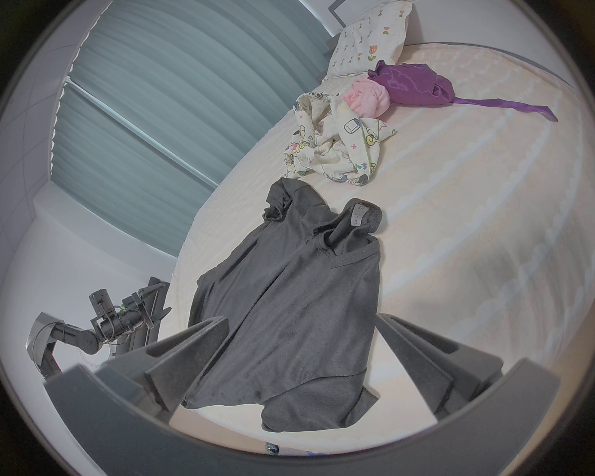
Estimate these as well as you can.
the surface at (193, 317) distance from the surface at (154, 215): 2.055 metres.
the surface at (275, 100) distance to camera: 1.127 metres.
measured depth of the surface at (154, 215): 1.646 metres.
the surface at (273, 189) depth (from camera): 0.380 metres.
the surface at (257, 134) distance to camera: 1.322 metres.
